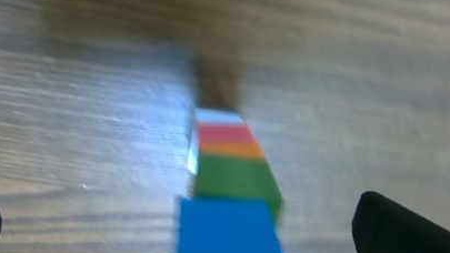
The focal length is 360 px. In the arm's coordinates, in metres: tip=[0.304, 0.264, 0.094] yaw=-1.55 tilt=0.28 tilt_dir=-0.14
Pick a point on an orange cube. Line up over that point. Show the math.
Orange cube: pixel (230, 149)
Spot straight below the gripper: (182, 87)
Error right in the picture ≈ 0.020 m
Error up in the picture ≈ -0.007 m
Picture right, in the arm's axes = (cos(yaw), sin(yaw)) = (cos(-1.55), sin(-1.55)) = (0.021, -1.000)
Picture up, in the arm's axes = (-sin(yaw), cos(yaw)) = (1.000, 0.021)
Move = error right × picture right + error up × picture up = 0.020 × (0.021, -1.000) + (-0.007) × (1.000, 0.021) = (-0.007, -0.020) m
Target = tip + move = (0.304, 0.264) + (-0.007, -0.020) = (0.297, 0.244) m
Length of the move = √((-0.007)² + (-0.020)²) = 0.021 m
Lined up to begin with (within 0.02 m)? 0.021 ≥ 0.02, so no
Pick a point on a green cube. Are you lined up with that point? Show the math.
Green cube: pixel (239, 182)
Spot straight below the gripper: (182, 87)
Error right in the picture ≈ 0.021 m
Error up in the picture ≈ -0.009 m
Picture right, in the arm's axes = (cos(yaw), sin(yaw)) = (cos(-1.55), sin(-1.55)) = (0.021, -1.000)
Picture up, in the arm's axes = (-sin(yaw), cos(yaw)) = (1.000, 0.021)
Move = error right × picture right + error up × picture up = 0.021 × (0.021, -1.000) + (-0.009) × (1.000, 0.021) = (-0.009, -0.021) m
Target = tip + move = (0.304, 0.264) + (-0.009, -0.021) = (0.295, 0.243) m
Length of the move = √((-0.009)² + (-0.021)²) = 0.023 m
Lined up (within 0.02 m)? 0.023 ≥ 0.02, so no
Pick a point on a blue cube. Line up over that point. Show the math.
Blue cube: pixel (230, 239)
Spot straight below the gripper: (182, 87)
Error right in the picture ≈ 0.015 m
Error up in the picture ≈ -0.011 m
Picture right, in the arm's axes = (cos(yaw), sin(yaw)) = (cos(-1.55), sin(-1.55)) = (0.021, -1.000)
Picture up, in the arm's axes = (-sin(yaw), cos(yaw)) = (1.000, 0.021)
Move = error right × picture right + error up × picture up = 0.015 × (0.021, -1.000) + (-0.011) × (1.000, 0.021) = (-0.011, -0.015) m
Target = tip + move = (0.304, 0.264) + (-0.011, -0.015) = (0.293, 0.249) m
Length of the move = √((-0.011)² + (-0.015)²) = 0.019 m
Lined up to begin with (within 0.02 m)? 0.019 < 0.02, so yes
